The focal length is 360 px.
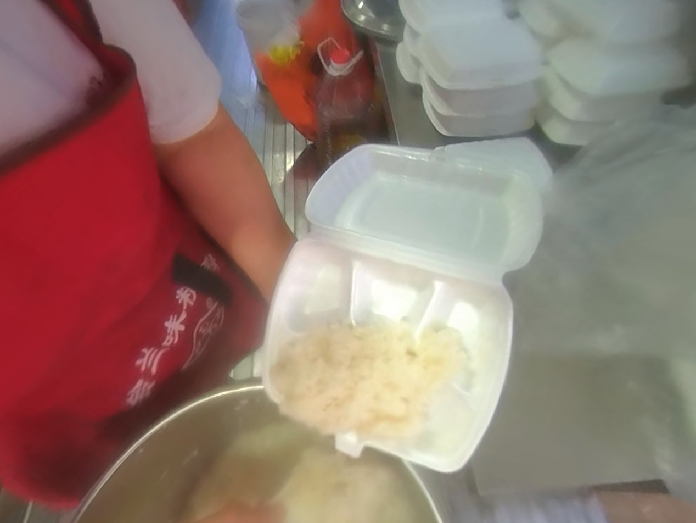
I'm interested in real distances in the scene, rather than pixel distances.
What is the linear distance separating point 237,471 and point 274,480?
0.188ft

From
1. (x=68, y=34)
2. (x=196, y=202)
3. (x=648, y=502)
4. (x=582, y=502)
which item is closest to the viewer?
(x=68, y=34)

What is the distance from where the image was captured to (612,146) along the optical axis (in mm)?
501

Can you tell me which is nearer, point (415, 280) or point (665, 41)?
point (415, 280)

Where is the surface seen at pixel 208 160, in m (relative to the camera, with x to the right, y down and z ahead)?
(-0.133, -0.096, 0.343)

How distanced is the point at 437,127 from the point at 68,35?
69.4cm

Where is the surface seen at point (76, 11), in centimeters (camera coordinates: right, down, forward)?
(-14.0, -12.8, 18.6)

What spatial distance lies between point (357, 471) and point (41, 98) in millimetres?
381

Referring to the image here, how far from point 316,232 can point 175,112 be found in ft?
0.505

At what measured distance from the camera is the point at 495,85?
0.637 metres

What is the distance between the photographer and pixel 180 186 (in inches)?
14.22

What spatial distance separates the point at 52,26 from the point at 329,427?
1.040 ft

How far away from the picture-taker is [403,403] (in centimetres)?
30.2

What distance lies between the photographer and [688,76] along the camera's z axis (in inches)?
24.52

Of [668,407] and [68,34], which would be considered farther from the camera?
[668,407]

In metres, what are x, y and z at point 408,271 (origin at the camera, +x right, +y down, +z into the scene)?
(0.053, 0.008, 0.318)

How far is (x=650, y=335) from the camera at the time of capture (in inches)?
16.59

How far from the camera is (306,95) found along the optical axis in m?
1.511

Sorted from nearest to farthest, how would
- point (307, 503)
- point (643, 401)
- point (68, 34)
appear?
1. point (68, 34)
2. point (307, 503)
3. point (643, 401)

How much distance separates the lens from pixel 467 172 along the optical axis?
42.5cm

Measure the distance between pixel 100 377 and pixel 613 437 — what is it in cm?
62.9

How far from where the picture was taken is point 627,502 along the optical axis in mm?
1305

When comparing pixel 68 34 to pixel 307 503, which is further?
pixel 307 503
